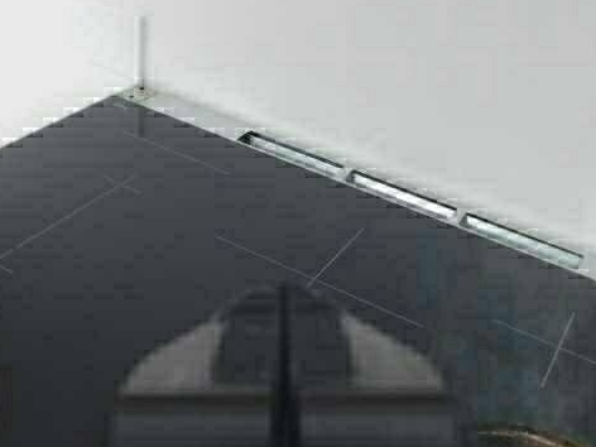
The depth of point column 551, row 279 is 87.7 centimetres.
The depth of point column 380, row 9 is 91.9 centimetres.
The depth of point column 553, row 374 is 74.4 centimetres.
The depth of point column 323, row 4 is 94.6 centimetres.
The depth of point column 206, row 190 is 91.3 centimetres.
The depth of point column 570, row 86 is 86.9 centimetres.
